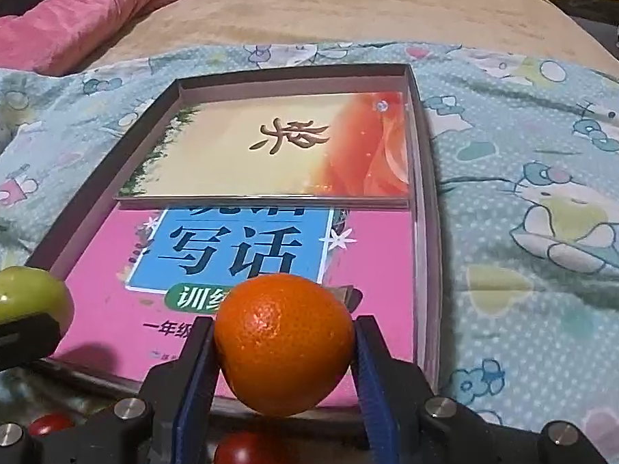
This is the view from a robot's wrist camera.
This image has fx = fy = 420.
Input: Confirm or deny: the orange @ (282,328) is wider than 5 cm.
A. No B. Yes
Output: A
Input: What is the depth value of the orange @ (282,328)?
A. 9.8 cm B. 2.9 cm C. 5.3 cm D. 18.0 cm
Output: A
